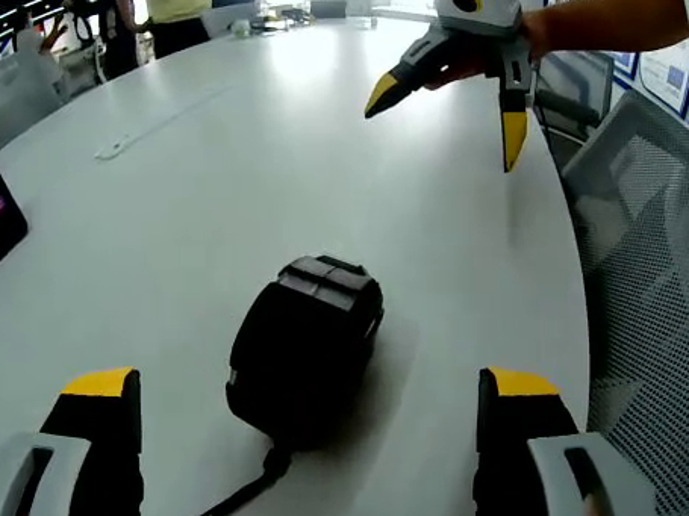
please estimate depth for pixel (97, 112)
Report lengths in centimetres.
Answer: 53.1 centimetres
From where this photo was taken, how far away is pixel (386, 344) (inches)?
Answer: 8.1 inches
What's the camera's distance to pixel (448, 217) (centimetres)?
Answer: 28.8 centimetres
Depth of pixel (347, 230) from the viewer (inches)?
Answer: 10.8 inches
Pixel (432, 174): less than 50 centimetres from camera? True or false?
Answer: True
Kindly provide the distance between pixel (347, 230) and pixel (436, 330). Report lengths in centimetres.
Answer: 11.5 centimetres
